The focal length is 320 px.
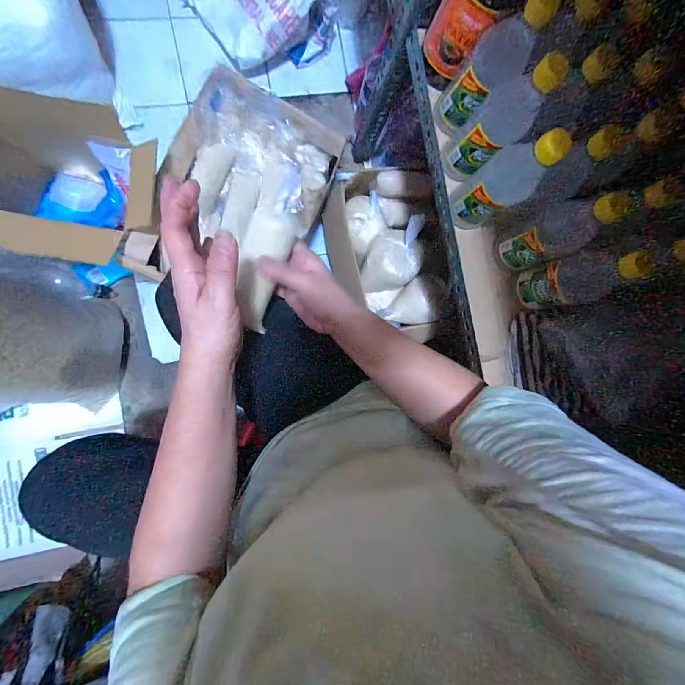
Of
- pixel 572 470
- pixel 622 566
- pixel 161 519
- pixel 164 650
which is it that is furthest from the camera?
pixel 161 519

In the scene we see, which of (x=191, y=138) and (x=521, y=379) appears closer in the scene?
(x=521, y=379)

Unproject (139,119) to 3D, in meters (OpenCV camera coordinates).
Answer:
(-0.482, -0.530, 0.767)

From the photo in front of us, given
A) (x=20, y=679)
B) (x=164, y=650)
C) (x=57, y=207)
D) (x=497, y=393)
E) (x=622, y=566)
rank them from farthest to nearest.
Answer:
(x=57, y=207), (x=20, y=679), (x=497, y=393), (x=164, y=650), (x=622, y=566)

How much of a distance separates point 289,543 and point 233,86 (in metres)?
0.723

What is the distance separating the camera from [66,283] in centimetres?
68.7

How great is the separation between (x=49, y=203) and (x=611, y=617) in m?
0.995

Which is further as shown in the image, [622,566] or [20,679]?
[20,679]

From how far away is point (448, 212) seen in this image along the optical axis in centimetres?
46.4

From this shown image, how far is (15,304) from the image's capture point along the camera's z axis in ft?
1.651

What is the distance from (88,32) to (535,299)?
97.0cm

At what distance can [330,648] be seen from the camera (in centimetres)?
17.2

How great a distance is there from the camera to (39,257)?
0.696 m

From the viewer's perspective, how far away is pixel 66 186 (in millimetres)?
684

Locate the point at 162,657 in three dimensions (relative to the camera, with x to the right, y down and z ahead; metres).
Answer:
(-0.118, 0.207, 0.212)

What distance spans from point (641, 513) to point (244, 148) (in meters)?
0.758

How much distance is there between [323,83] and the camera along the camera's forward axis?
83.6 cm

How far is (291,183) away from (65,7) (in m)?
0.484

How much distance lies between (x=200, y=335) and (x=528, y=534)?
24.9 centimetres

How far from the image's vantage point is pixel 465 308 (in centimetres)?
47.5

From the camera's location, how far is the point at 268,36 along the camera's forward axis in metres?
0.716

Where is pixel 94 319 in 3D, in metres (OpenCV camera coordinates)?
(-0.528, -0.049, 0.686)

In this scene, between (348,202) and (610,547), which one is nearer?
(610,547)
